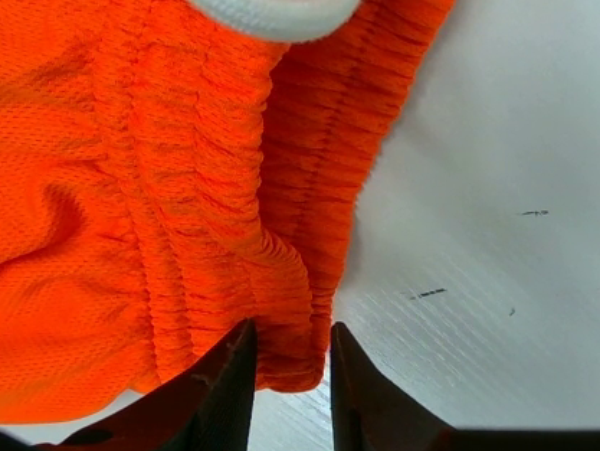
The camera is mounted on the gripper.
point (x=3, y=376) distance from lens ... 15.9 centimetres.
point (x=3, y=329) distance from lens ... 15.9 centimetres.
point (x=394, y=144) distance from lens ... 14.9 centimetres.
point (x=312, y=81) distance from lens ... 13.7 centimetres.
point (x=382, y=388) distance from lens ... 9.6 centimetres.
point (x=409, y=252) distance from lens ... 15.7 centimetres.
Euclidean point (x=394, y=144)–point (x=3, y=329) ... 12.0 centimetres.
